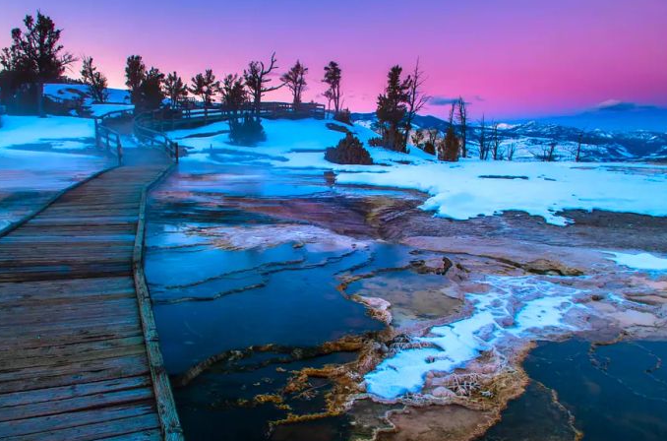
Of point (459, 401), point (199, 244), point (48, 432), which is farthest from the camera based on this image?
point (199, 244)

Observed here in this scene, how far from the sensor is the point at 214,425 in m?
3.32

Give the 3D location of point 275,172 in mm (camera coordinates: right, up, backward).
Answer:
(-2908, 2417, -22912)

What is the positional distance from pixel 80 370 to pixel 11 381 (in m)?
0.40

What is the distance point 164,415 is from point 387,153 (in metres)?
31.7

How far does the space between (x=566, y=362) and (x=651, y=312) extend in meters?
2.07

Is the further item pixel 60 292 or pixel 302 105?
pixel 302 105

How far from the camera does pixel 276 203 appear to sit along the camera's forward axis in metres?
13.4

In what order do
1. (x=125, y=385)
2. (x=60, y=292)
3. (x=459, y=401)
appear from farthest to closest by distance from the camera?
(x=60, y=292), (x=459, y=401), (x=125, y=385)

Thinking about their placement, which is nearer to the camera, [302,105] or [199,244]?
[199,244]

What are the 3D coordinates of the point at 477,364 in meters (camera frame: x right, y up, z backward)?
(1.36, -1.36, -4.26)

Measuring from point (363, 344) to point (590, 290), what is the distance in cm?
359

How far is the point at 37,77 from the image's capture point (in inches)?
1505

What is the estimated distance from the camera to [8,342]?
142 inches

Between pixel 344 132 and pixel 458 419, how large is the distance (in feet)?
122

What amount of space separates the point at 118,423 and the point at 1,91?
182ft

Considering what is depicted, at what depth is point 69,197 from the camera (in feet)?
35.6

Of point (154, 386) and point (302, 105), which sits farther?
point (302, 105)

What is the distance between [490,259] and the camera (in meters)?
7.80

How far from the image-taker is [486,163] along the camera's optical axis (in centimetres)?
3383

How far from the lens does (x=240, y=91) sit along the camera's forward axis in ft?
125

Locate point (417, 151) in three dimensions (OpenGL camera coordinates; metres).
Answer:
(7.52, 6.20, -40.30)

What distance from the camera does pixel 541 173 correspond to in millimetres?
23570
